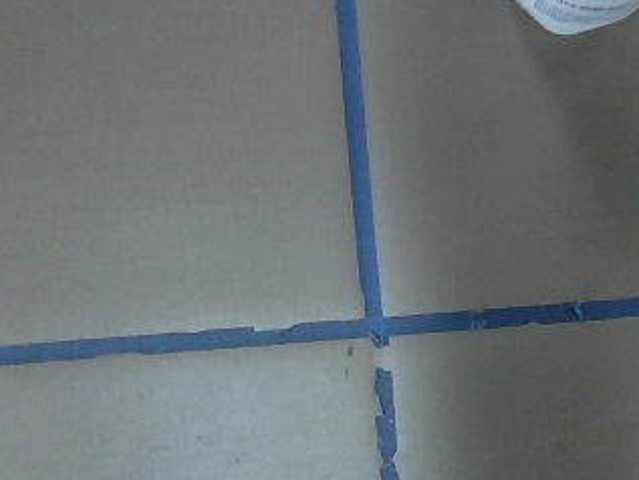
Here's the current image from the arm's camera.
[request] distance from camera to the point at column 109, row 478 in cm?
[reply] The camera sees the point at column 109, row 478 at a depth of 50.1 cm.
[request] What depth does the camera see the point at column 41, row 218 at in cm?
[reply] The point at column 41, row 218 is at a depth of 50.0 cm.
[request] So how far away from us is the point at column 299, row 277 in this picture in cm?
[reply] As far as I can tell, the point at column 299, row 277 is 48.4 cm from the camera.
